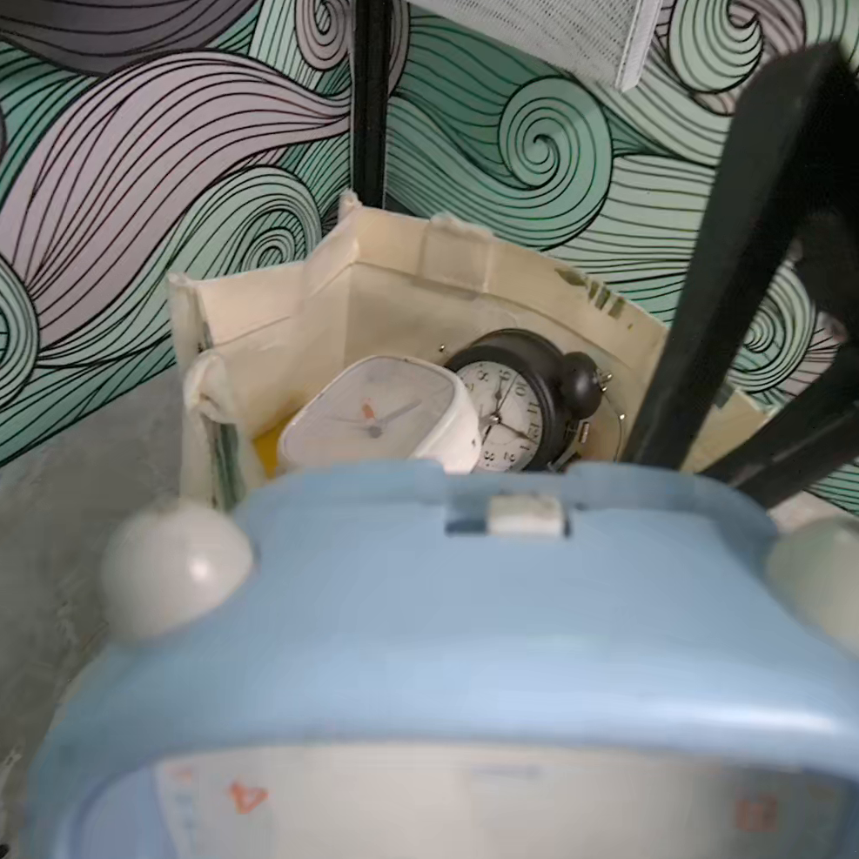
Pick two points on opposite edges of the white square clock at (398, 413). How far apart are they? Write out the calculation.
True span ≈ 10.0 cm
Edges: (294, 416), (476, 412)
Span in the image = √((476 − 294)² + (416 − 412)²) = 182 px
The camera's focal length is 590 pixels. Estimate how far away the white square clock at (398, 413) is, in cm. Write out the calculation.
Distance from the camera = focal length × true span / span in the image = 590 × 10.0 / 182 = 32.4 cm
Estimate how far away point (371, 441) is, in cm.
30.7
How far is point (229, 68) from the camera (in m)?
0.53
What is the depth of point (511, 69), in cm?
60.4
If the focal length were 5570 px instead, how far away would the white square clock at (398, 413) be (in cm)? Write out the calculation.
Distance from the camera = focal length × true span / span in the image = 5570 × 10.0 / 182 = 306.0 cm
